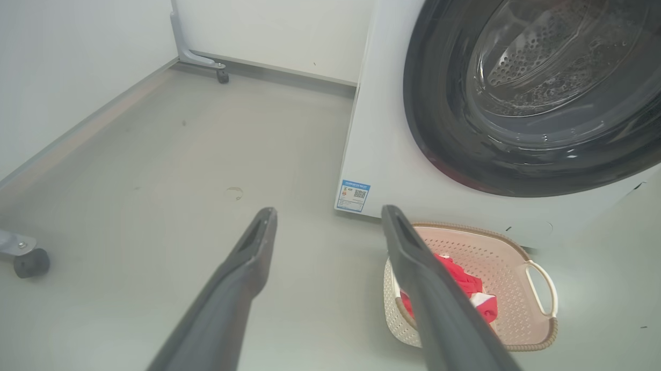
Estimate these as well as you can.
Q1. Tell me the distance between the camera and the basket at pixel (x=490, y=258). Use m. Roughly is fine. Answer in a sentence.
A1. From the lens, the basket at pixel (x=490, y=258) is about 0.59 m away.

Q2. Of the two, the point at (x=129, y=66) and the point at (x=447, y=44), which one is farther back? Answer in a sentence.
A2. Depth comparison of the point at (x=129, y=66) and the point at (x=447, y=44): the farther is the point at (x=129, y=66).

Q3. How far back from the lens is the point at (x=140, y=41)? Use m. Roughly is fine. Answer in a sentence.
A3. The camera is separated from the point at (x=140, y=41) by 0.95 m.

Q4. Of the point at (x=136, y=103) and the point at (x=391, y=64), is the latter farther from the camera? Answer yes or no.
A4. No.

